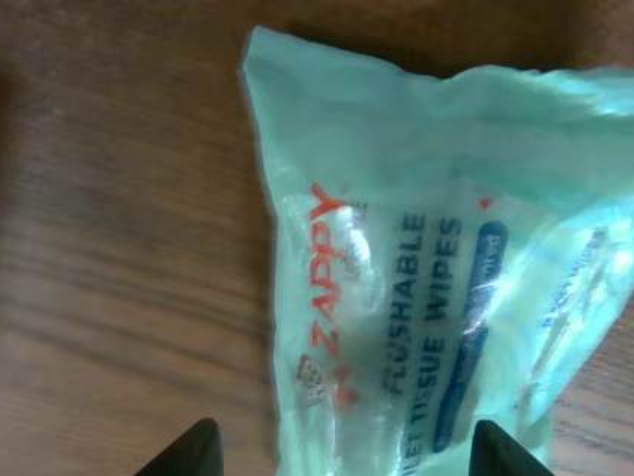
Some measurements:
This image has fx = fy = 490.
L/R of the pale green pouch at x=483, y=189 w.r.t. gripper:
right
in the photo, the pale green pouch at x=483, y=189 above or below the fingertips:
above
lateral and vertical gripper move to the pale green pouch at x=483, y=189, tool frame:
2.7 cm right, then 4.6 cm up
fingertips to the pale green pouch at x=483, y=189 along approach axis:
1.9 cm
